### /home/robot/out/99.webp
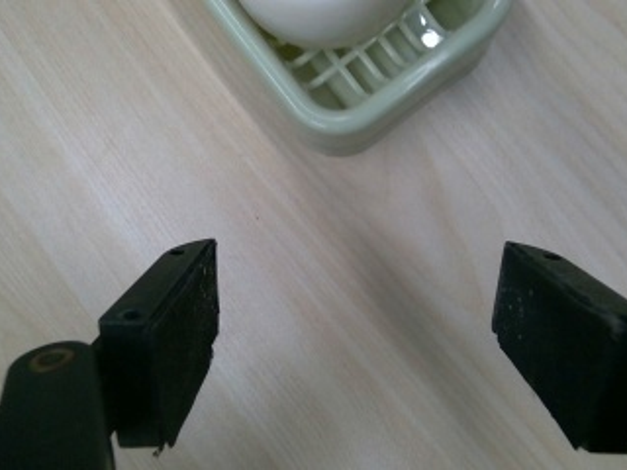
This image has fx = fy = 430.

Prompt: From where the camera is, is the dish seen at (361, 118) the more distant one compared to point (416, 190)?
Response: No

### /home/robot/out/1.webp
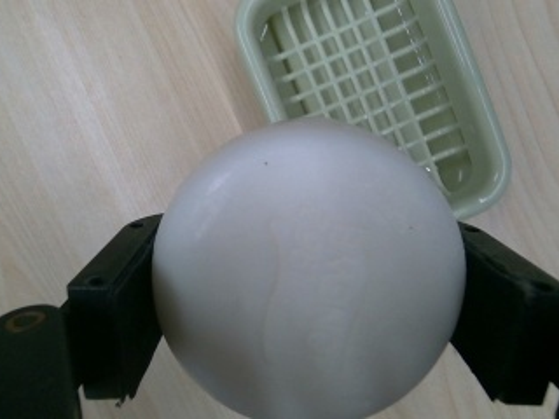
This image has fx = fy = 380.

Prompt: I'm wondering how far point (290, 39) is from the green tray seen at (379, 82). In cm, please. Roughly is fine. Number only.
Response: 4

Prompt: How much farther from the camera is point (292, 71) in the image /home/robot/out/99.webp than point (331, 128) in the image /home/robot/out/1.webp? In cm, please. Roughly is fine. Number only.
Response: 8

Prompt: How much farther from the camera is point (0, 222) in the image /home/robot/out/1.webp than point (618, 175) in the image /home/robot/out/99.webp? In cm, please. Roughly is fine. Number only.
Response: 3

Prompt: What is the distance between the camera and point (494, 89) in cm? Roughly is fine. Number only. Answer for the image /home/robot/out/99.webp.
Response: 16

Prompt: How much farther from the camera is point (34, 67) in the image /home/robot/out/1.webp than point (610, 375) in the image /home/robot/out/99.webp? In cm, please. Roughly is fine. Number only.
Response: 12

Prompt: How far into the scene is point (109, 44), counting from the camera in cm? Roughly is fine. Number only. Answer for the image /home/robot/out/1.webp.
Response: 18

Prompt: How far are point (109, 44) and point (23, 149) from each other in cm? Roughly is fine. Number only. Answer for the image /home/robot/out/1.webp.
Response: 7

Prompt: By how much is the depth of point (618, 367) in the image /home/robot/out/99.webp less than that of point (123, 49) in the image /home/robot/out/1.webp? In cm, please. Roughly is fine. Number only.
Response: 12

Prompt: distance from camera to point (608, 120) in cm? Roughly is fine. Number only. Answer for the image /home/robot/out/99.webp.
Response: 16

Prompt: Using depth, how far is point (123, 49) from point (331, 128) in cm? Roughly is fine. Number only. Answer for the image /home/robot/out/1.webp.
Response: 15

